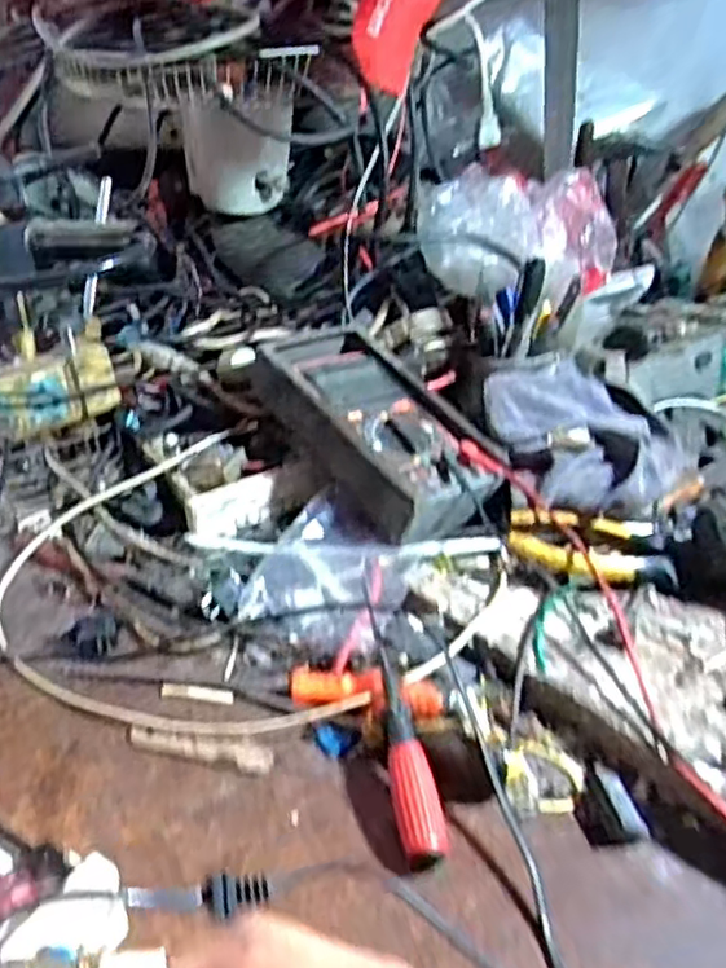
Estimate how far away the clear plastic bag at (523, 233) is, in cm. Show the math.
Edges: (417, 233), (616, 233)
Real size across the view ≈ 18.7 cm
Size in pixels = 616 - 417 = 199 px
Focal length ≈ 820 px
Depth = focal length * real size / size in pixels = 820 * 18.7 / 199 = 77.1 cm
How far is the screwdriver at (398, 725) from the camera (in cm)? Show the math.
Edges: (367, 574), (439, 863)
Real size across the view ≈ 17.1 cm
Size in pixels = sqrt((439 - 367)^2 + (863 - 574)^2) = 298 px
Depth = focal length * real size / size in pixels = 820 * 17.1 / 298 = 47.1 cm
